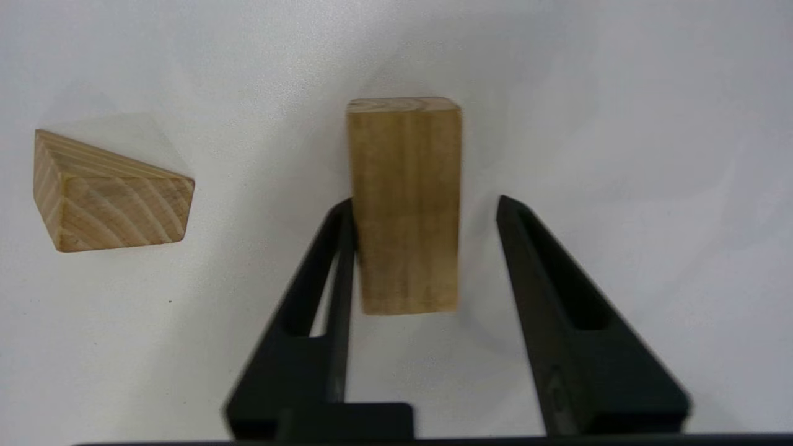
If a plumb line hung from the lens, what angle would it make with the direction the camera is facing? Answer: 23 degrees
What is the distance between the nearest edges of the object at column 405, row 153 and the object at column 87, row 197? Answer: 5.3 cm
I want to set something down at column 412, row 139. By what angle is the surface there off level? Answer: 1 degree
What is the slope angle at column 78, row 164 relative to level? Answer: 90 degrees
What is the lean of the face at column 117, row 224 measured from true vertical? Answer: 44 degrees
